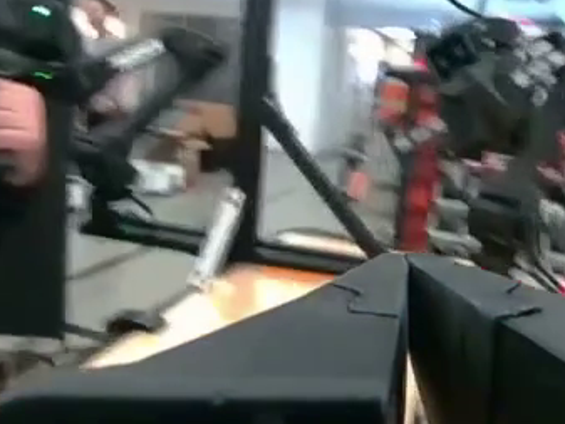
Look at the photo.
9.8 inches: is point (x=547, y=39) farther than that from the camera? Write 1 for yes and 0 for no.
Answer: 1
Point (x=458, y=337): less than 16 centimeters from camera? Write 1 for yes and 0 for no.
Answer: 1
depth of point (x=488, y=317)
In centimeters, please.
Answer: 6.0 centimeters.
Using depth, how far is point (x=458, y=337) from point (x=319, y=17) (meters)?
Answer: 4.127 meters.
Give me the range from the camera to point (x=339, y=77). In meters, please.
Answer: 3.977 meters.
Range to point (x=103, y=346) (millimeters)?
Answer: 566 millimeters.
